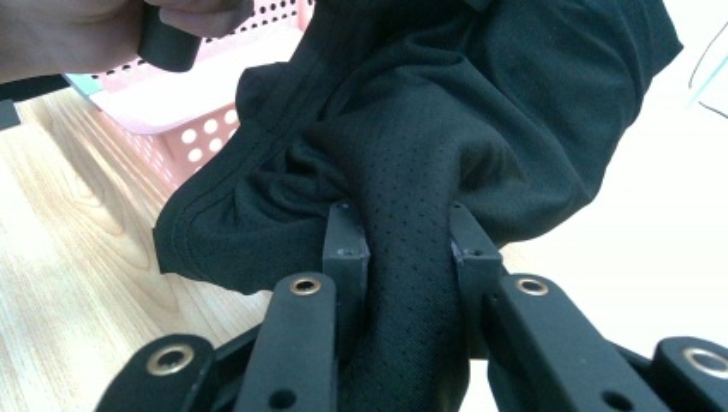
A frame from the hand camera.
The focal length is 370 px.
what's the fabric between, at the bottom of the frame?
the gripper's two jaws
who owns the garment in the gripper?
can't tell from the photo
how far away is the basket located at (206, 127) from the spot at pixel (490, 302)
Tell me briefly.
The distance is about 20.9 centimetres.
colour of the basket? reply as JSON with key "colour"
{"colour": "pink"}
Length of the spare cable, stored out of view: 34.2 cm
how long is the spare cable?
34.2 cm
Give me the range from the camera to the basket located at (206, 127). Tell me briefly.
22.9 centimetres from the camera.
